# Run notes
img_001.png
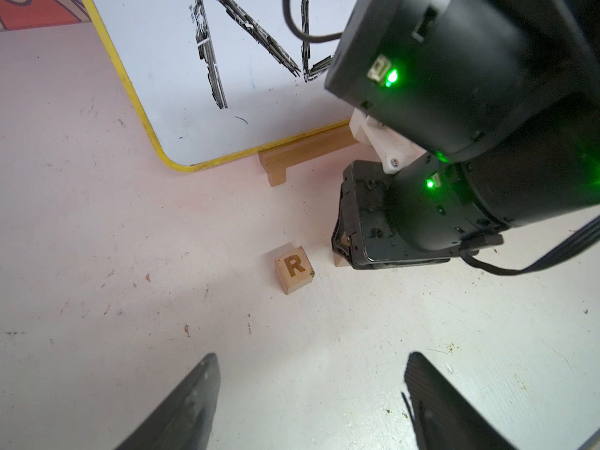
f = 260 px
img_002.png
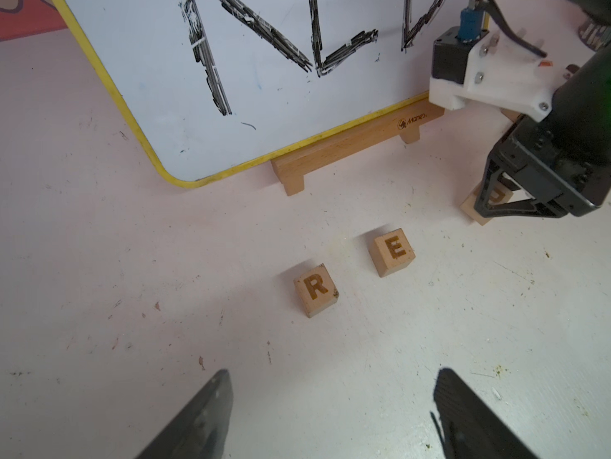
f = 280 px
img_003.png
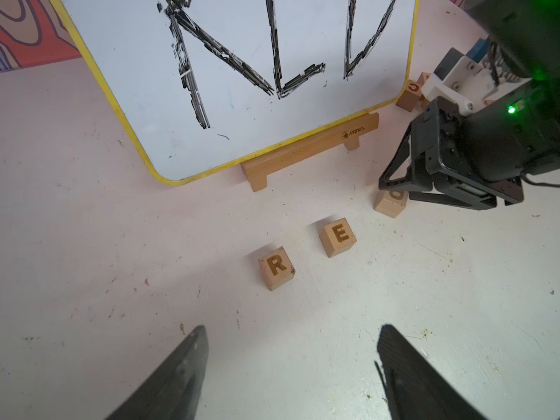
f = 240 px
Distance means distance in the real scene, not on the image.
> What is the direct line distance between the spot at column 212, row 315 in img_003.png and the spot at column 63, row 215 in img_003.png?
8.4 in.
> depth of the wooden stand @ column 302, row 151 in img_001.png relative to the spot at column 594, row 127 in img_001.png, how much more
7.4 in.
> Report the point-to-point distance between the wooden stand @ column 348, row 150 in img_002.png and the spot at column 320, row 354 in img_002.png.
6.9 in.
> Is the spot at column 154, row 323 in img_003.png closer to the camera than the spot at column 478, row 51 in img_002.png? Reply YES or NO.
NO.
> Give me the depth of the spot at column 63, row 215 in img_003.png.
11.6 in.
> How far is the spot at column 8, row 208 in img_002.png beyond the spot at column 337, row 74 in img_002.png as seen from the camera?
2.4 in.
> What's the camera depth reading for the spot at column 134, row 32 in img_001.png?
7.3 in.
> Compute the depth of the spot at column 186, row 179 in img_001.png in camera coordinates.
12.0 in.
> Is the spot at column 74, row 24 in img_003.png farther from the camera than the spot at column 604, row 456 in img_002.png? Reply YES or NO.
NO.
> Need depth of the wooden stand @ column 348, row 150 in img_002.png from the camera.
10.4 in.
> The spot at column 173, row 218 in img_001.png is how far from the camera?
11.2 in.
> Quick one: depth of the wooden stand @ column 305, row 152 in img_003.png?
11.1 in.
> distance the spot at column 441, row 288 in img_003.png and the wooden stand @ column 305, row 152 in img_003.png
8.6 in.
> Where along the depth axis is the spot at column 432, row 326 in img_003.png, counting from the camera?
9.8 in.
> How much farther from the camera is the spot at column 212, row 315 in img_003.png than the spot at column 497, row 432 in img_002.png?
7.4 in.
